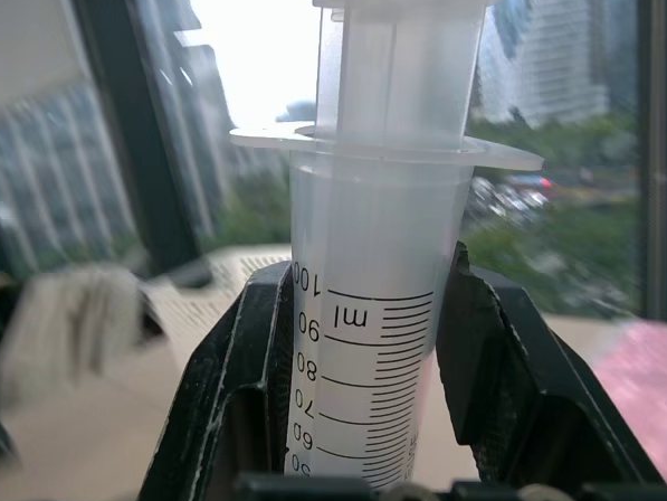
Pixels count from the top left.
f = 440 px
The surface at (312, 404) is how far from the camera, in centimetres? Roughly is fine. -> around 9 centimetres
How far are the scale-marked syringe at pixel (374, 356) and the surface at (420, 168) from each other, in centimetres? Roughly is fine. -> around 4 centimetres
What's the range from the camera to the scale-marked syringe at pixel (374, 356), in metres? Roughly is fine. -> around 0.09 metres
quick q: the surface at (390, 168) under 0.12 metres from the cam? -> yes
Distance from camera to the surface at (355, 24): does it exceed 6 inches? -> no
